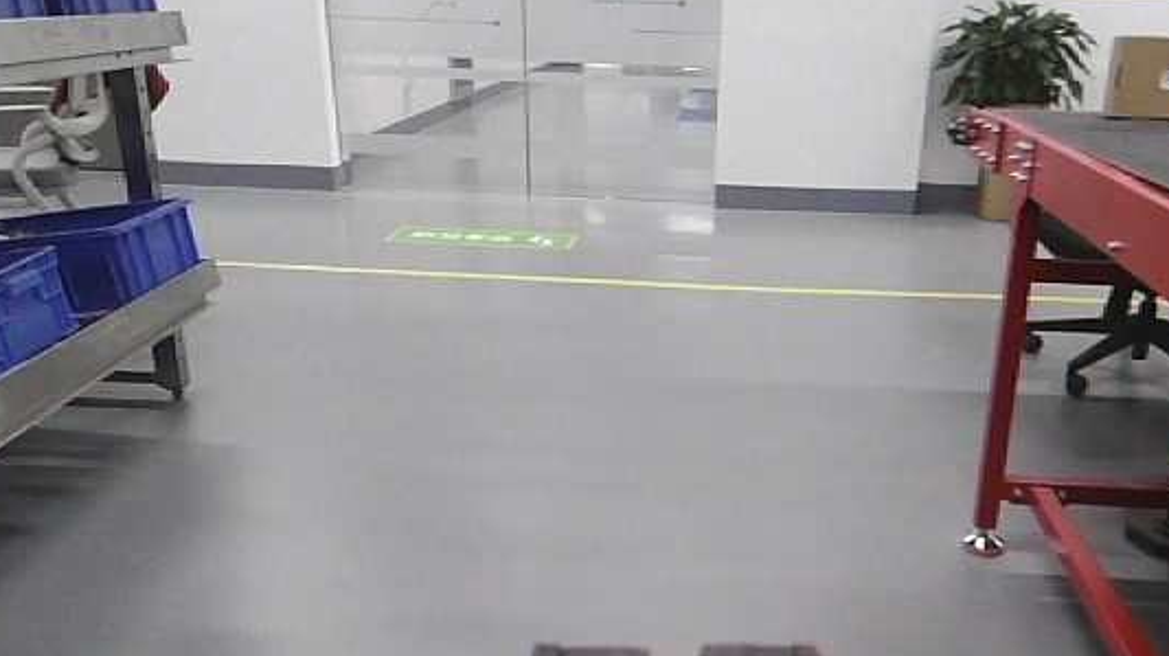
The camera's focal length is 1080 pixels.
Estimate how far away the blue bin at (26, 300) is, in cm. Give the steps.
Physical size: about 20.3 cm
Opposite edges: (26, 249), (26, 358)
Size in the image = 358 - 249 = 109 px
Depth = focal length * physical size / size in the image = 1080 * 20.3 / 109 = 201.1 cm
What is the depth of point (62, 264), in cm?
211.9
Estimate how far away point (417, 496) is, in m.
2.200
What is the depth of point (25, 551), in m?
1.956
